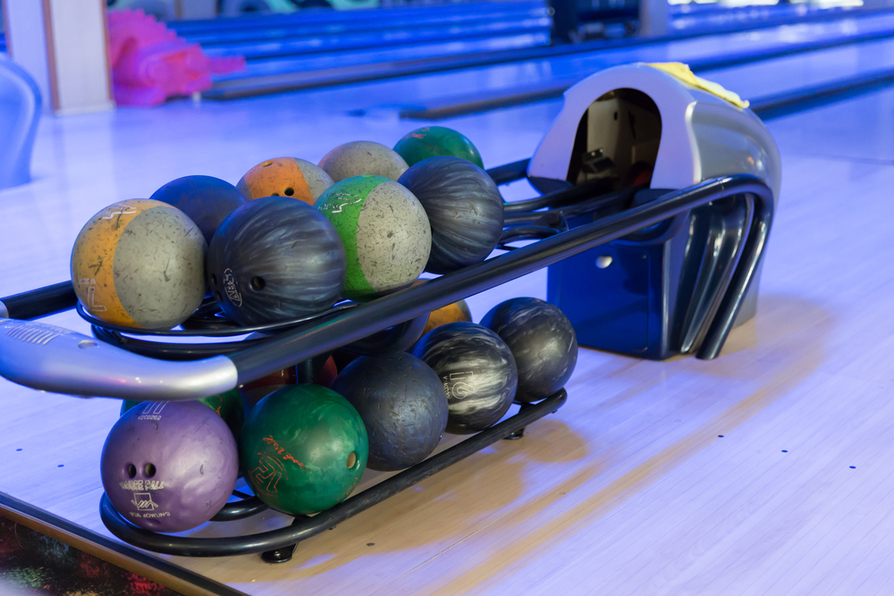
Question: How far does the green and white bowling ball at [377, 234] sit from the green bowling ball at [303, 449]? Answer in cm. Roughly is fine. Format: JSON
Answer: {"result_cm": 38}

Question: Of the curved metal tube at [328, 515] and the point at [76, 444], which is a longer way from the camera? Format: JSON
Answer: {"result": "point at [76, 444]"}

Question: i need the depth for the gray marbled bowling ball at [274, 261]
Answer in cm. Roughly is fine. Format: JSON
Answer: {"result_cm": 228}

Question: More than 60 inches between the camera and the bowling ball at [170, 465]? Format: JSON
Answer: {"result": true}

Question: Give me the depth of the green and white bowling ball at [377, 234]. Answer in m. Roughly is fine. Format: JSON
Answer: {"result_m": 2.42}

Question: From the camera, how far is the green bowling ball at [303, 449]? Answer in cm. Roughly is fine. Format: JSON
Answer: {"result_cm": 241}

